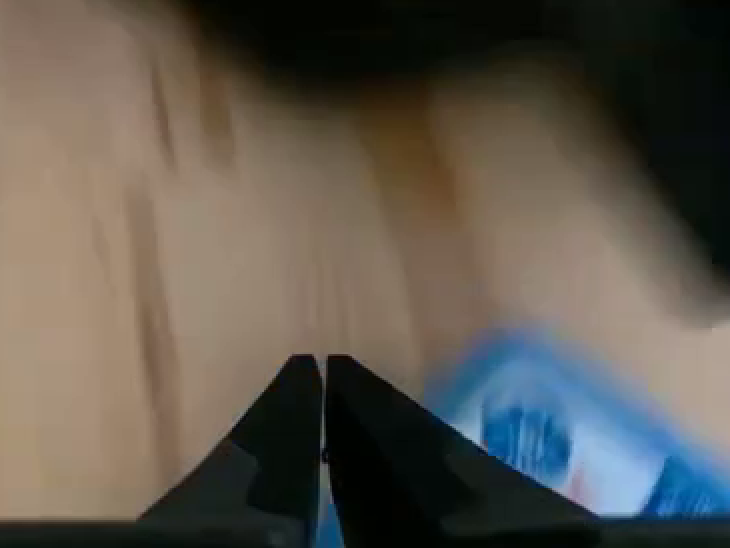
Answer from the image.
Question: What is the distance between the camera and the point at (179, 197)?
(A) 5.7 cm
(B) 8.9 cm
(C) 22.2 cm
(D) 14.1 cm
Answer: C

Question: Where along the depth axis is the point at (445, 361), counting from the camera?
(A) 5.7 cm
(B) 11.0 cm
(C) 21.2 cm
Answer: C

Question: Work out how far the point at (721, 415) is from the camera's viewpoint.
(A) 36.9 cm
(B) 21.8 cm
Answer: B

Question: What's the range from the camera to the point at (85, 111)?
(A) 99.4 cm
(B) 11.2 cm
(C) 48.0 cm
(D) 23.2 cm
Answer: D

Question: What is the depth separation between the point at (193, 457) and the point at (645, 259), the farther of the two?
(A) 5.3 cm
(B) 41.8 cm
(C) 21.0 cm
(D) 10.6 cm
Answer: A

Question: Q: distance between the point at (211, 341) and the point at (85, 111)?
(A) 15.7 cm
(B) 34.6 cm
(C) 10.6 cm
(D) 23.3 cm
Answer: C

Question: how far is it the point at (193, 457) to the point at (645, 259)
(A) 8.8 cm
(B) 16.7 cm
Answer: B

